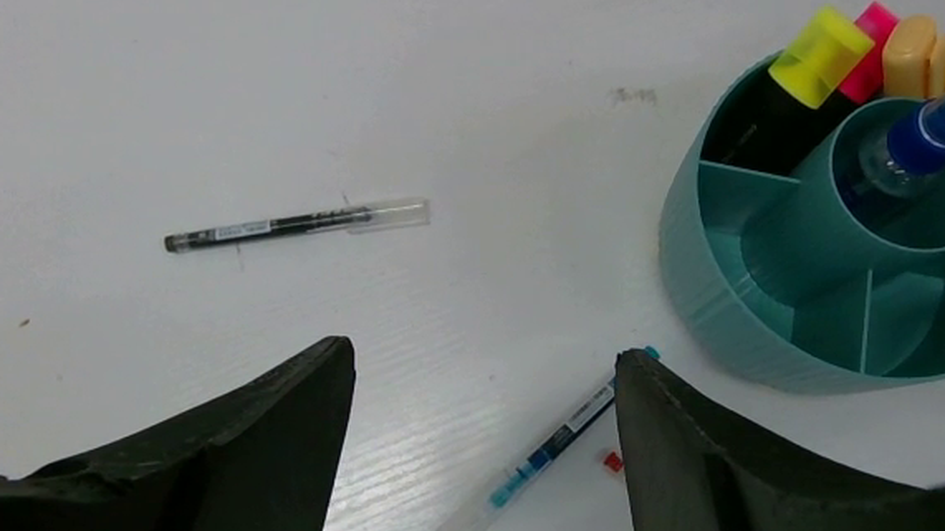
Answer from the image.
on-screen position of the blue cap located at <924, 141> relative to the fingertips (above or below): above
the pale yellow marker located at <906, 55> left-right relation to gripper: right
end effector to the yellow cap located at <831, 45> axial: 156 mm
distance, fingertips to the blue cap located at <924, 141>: 181 mm
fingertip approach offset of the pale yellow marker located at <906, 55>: 135 mm
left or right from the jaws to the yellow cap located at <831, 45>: right
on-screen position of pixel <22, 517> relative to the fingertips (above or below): below
